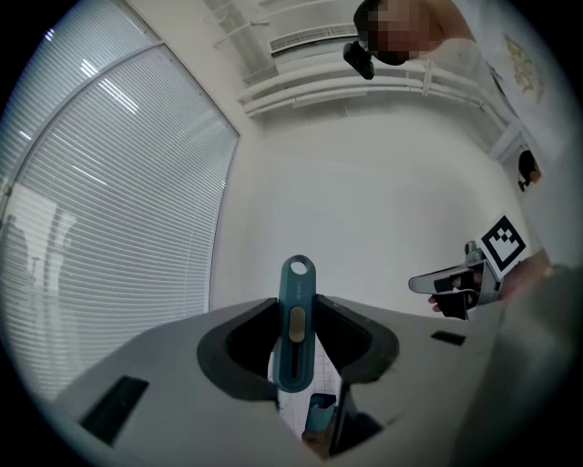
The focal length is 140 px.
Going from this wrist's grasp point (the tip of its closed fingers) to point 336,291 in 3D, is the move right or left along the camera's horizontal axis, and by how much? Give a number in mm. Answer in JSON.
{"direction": "right", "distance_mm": 264}

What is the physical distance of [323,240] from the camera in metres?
0.903

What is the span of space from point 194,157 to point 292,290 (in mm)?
1009

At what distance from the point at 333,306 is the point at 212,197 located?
3.285 feet

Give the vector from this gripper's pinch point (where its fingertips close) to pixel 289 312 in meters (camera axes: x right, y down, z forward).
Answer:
(-0.011, 0.009, -0.012)

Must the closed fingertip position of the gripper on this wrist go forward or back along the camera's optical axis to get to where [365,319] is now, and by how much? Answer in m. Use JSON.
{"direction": "back", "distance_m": 0.044}

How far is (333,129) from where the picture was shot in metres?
1.148

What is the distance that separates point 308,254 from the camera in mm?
908

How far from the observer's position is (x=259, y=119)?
1.405m

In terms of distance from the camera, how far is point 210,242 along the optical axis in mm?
820

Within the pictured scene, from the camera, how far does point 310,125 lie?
1259 mm

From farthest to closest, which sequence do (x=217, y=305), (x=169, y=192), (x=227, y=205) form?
(x=227, y=205) > (x=217, y=305) > (x=169, y=192)

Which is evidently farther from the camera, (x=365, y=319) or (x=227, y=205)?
(x=227, y=205)

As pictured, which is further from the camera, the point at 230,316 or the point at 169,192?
the point at 169,192

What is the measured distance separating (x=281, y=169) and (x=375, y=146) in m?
0.861

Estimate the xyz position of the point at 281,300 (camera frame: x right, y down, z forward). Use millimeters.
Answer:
(-8, 55, 103)

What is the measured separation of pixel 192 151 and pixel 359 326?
42.20 inches

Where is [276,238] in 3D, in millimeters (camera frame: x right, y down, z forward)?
(-119, 44, 1011)

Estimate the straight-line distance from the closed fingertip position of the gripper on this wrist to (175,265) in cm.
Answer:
78.8

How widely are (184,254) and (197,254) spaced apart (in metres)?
0.083

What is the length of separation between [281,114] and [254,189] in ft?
3.970

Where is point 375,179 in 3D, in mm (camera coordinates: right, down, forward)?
(623, -400, 901)

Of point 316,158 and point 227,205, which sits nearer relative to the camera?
point 227,205

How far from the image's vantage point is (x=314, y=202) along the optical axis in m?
1.000

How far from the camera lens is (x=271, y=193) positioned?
1.140 metres

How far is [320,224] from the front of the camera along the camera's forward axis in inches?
36.99

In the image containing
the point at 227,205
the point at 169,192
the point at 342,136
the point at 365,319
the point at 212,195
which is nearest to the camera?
the point at 365,319
